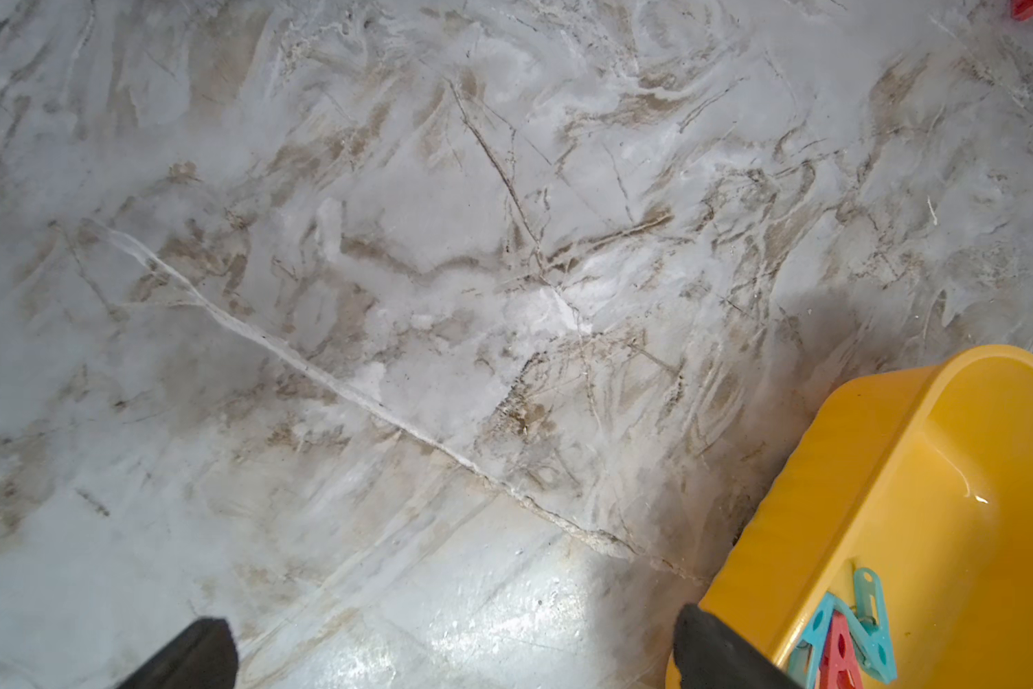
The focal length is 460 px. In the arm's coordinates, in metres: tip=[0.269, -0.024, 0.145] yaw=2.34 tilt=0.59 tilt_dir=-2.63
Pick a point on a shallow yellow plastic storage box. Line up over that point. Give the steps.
Shallow yellow plastic storage box: pixel (950, 479)
Going straight down, the gripper lands at: (412, 511)
Offset right in the picture ≈ 0.323 m
Offset up in the picture ≈ 0.009 m
Picture right, in the arm's axes = (cos(yaw), sin(yaw)) = (cos(2.34), sin(2.34)) = (-0.696, 0.718)
Picture up, in the arm's axes = (-sin(yaw), cos(yaw)) = (-0.718, -0.696)
Move = offset right * picture right + offset up * picture up = 0.323 * (-0.696, 0.718) + 0.009 * (-0.718, -0.696) = (-0.231, 0.226) m
Goal = tip + move = (0.269, -0.024) + (-0.231, 0.226) = (0.038, 0.202) m
Length of the move = sqrt((-0.231)^2 + 0.226^2) = 0.323 m
Lined up before the move (within 0.02 m)? 0.323 >= 0.02, so no
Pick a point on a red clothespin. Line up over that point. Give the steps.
Red clothespin: pixel (841, 671)
Going straight down, the gripper lands at: (412, 511)
Offset right in the picture ≈ 0.232 m
Offset up in the picture ≈ -0.085 m
Picture right, in the arm's axes = (cos(yaw), sin(yaw)) = (cos(2.34), sin(2.34)) = (-0.696, 0.718)
Picture up, in the arm's axes = (-sin(yaw), cos(yaw)) = (-0.718, -0.696)
Move = offset right * picture right + offset up * picture up = 0.232 * (-0.696, 0.718) + (-0.085) * (-0.718, -0.696) = (-0.100, 0.226) m
Goal = tip + move = (0.269, -0.024) + (-0.100, 0.226) = (0.169, 0.202) m
Length of the move = sqrt((-0.100)^2 + 0.226^2) = 0.247 m
Lined up before the move (within 0.02 m)? 0.247 >= 0.02, so no
